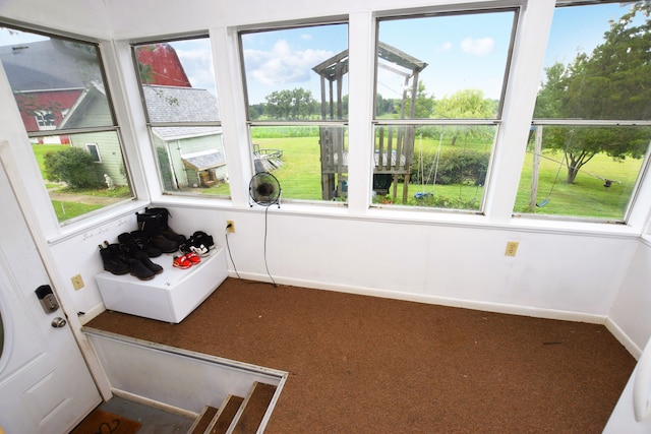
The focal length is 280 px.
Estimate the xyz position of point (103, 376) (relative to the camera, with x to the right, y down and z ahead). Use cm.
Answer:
(-165, 119, 210)

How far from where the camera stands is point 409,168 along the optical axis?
2.22 m

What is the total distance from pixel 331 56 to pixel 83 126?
1.98m

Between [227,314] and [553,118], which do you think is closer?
[553,118]

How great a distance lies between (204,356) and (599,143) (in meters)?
2.92

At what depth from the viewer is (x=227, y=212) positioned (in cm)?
254

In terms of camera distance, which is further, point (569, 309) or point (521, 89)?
point (569, 309)

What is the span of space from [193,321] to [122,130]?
1759 mm

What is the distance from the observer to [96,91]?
227 cm

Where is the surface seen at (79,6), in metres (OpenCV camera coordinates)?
(-1.73, -1.48, 1.99)

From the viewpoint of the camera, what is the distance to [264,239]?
8.30ft

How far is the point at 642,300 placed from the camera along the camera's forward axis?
5.89 feet

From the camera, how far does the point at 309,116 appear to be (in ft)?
7.37

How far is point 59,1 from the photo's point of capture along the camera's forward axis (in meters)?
1.87

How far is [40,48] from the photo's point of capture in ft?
6.21

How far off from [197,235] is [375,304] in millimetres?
1697

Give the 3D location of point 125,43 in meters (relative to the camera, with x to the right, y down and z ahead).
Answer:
(-1.63, -1.42, 2.30)

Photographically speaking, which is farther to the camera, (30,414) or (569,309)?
(569,309)

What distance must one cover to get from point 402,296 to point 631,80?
2.01 meters

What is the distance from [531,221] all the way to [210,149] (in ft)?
8.66

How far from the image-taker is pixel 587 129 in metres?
1.82
